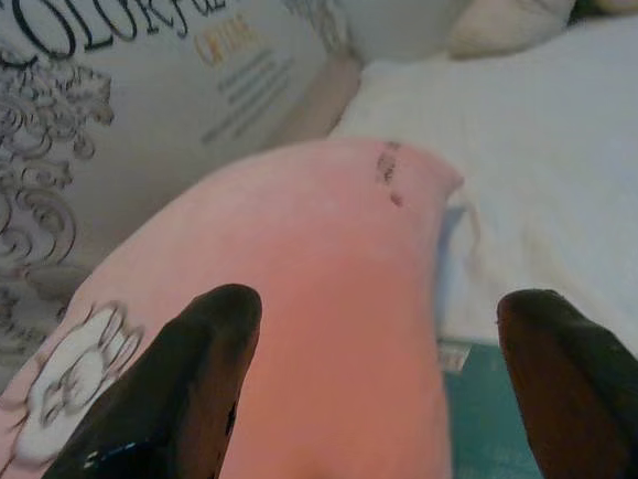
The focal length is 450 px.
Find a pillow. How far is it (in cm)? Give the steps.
Position in the image: (491, 27)
Opposite edges: (452, 29), (562, 29)
Span in the image = 562 - 452 = 110 px
True span ≈ 22.0 cm
Depth = focal length * true span / span in the image = 450 * 22.0 / 110 = 90.0 cm
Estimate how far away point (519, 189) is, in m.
0.482
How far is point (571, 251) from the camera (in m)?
0.378
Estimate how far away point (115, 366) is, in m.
0.214
